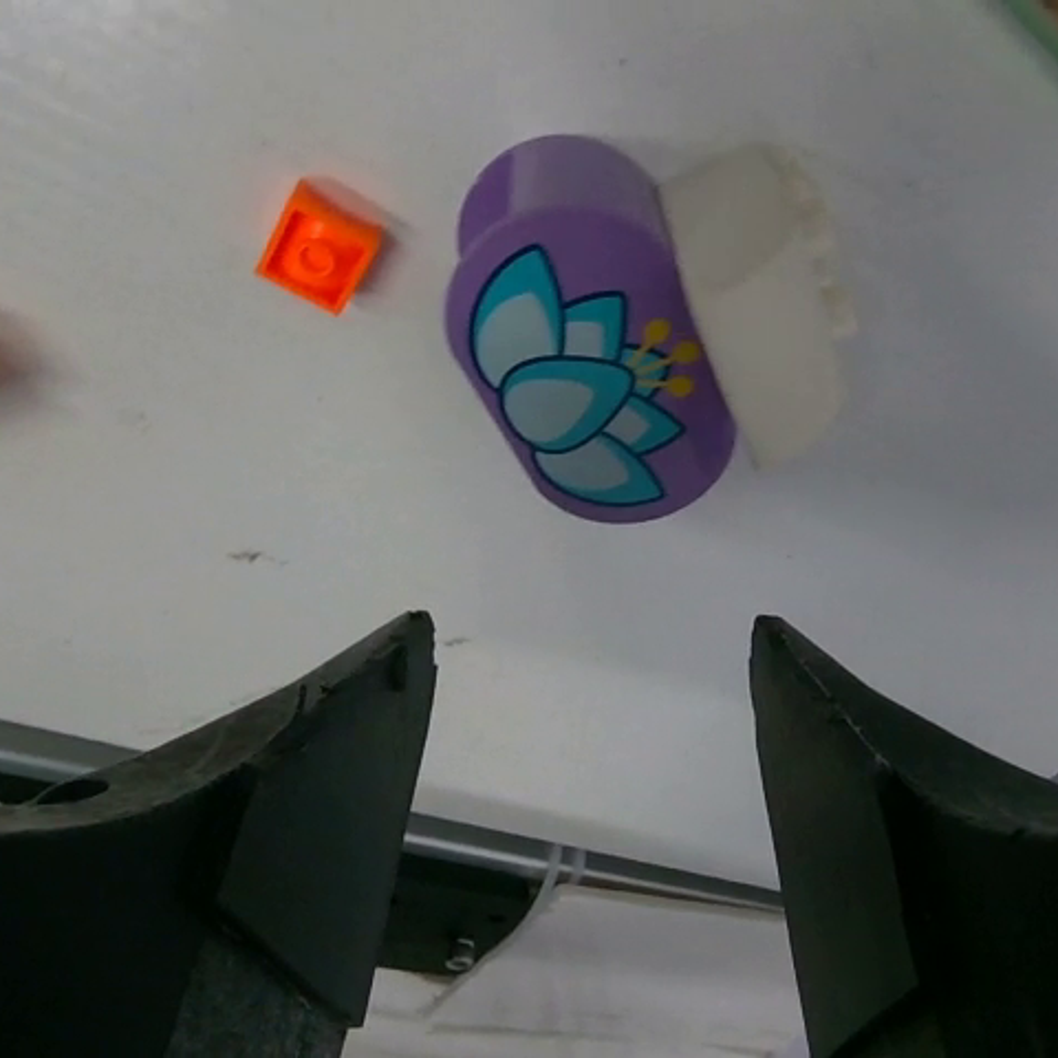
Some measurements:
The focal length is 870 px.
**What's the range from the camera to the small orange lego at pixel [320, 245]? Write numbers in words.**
Fifteen centimetres

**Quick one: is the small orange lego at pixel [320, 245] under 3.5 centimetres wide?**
Yep

